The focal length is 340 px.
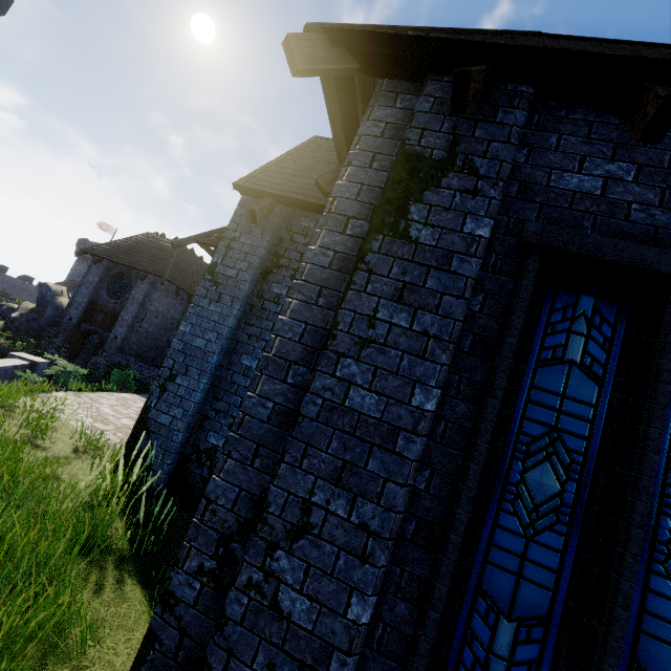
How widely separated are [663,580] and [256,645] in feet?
9.29

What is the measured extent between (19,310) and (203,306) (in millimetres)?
23124

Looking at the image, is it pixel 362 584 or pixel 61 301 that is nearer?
pixel 362 584

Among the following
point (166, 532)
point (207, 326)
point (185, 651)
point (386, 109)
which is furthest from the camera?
point (207, 326)

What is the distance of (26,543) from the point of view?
3.47 m

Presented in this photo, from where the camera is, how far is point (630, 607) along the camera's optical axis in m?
2.29

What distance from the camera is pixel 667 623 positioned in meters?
2.24

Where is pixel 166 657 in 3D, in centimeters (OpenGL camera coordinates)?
(-130, -247, -257)

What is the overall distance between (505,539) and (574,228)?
259cm

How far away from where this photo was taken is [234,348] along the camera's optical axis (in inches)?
252

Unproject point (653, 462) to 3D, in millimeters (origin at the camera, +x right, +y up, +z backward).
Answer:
(2158, -864, -2275)

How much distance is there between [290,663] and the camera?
7.42 feet

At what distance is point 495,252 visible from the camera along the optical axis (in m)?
2.93

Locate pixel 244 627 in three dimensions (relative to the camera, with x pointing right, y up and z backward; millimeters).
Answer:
(-637, -2052, -2357)

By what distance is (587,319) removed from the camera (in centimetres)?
278

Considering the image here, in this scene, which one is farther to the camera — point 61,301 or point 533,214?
point 61,301

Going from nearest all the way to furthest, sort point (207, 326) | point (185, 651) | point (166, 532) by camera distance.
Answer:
point (185, 651) < point (166, 532) < point (207, 326)

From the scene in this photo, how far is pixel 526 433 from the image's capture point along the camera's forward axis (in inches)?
104

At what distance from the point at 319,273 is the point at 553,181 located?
2.25 metres

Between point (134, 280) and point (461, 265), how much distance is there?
23978 mm

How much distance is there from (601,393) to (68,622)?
466cm

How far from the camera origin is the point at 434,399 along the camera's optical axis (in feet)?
8.31

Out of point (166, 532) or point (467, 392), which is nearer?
point (467, 392)
